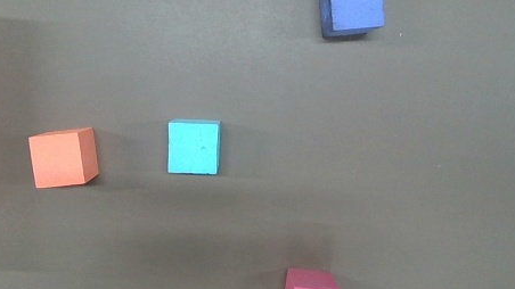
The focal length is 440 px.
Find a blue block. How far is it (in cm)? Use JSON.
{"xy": [352, 0], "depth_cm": 49.4}
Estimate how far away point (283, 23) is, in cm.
55.5
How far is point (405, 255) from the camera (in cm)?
59.8
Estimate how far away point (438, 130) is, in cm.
57.3
